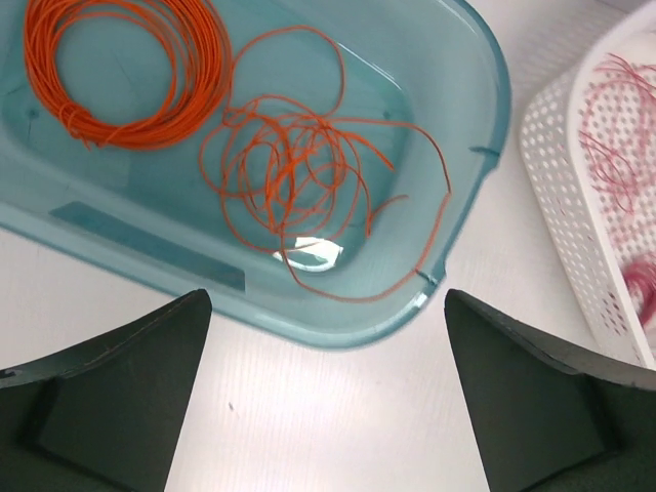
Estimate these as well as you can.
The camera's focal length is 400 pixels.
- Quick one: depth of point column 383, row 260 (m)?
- 0.331 m, roughly.
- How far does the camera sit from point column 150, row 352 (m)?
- Approximately 0.101 m.
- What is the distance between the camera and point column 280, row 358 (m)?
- Roughly 0.350 m.
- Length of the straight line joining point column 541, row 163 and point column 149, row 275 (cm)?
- Best guess: 32.2 cm.
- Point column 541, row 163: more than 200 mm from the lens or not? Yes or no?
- Yes
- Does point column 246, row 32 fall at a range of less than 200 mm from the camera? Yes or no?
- No
